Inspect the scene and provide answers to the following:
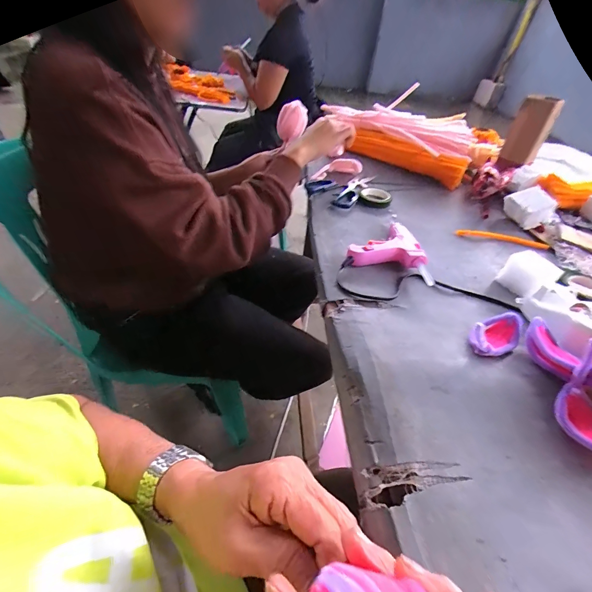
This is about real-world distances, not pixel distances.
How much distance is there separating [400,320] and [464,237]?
0.833 ft

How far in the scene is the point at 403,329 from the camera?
35.0cm

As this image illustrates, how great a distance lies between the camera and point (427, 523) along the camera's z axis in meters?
0.211

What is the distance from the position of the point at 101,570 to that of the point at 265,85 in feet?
4.849

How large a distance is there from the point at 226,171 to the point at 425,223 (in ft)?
1.466

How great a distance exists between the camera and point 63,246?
765mm

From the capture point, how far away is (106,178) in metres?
0.602

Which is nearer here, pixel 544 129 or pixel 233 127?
pixel 544 129

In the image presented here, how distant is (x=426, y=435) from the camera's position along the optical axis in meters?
0.253

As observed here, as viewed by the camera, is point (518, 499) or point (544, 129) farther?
point (544, 129)

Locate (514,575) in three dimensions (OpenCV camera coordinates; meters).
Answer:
(0.135, 0.172, 0.194)

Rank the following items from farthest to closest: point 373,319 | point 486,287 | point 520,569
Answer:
point 486,287
point 373,319
point 520,569

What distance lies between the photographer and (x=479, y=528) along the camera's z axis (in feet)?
0.695

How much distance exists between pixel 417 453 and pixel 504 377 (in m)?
0.132

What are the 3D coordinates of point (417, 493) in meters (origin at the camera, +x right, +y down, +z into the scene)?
(0.086, 0.140, 0.223)

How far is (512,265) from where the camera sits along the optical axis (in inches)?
16.57

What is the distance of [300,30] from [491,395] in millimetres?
1332

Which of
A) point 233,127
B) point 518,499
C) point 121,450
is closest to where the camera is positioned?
point 518,499

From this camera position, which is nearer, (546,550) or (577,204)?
(546,550)

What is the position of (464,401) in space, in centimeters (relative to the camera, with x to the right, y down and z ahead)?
(15.1, 9.5, 28.1)

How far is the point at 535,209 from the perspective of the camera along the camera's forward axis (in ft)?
1.706

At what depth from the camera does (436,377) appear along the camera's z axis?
0.973 ft

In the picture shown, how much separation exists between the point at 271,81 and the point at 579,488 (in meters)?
1.436
